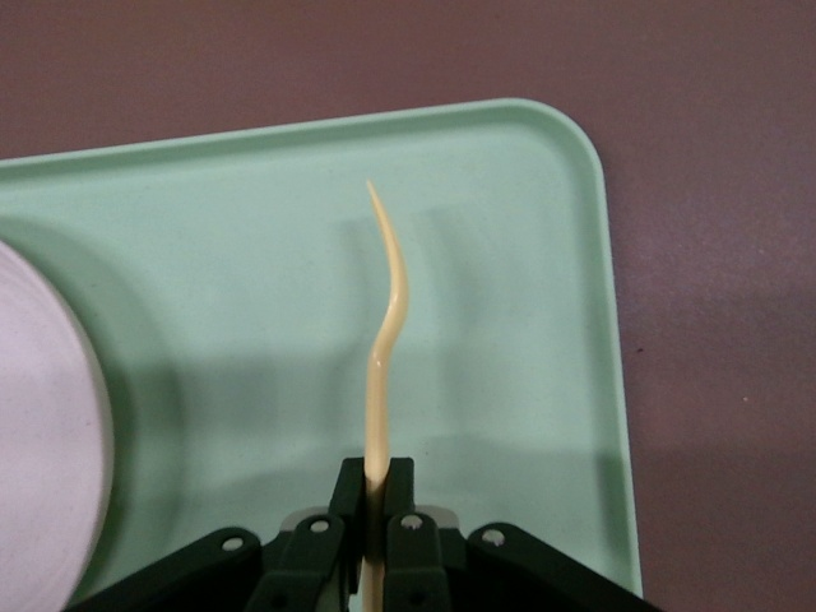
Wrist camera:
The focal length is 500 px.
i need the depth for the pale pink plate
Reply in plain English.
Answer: Roughly 0.196 m.
